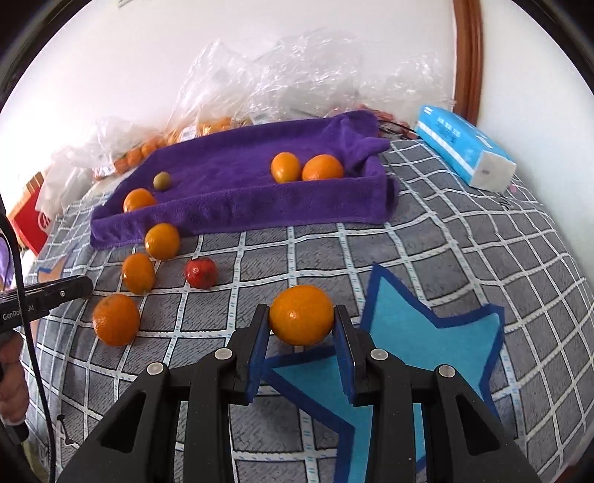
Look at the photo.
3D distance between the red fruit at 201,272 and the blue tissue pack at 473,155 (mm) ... 305
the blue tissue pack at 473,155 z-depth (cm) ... 19.4
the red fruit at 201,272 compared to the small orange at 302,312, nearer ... small orange
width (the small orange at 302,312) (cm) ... 3.0
